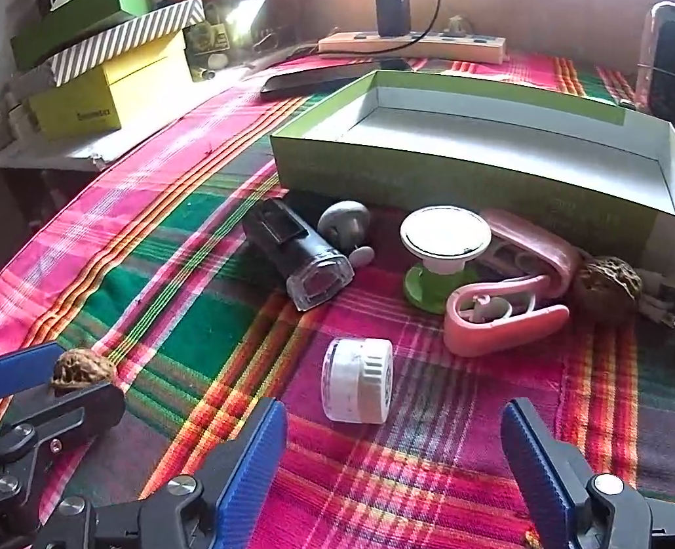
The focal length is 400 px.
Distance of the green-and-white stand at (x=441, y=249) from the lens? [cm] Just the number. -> 13.9
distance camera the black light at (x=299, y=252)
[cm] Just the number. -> 16.5
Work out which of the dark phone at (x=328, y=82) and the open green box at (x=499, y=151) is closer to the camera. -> open green box
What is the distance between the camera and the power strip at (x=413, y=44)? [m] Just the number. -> 0.459
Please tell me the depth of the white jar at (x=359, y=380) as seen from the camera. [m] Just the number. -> 0.113
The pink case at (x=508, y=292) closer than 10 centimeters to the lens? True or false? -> False
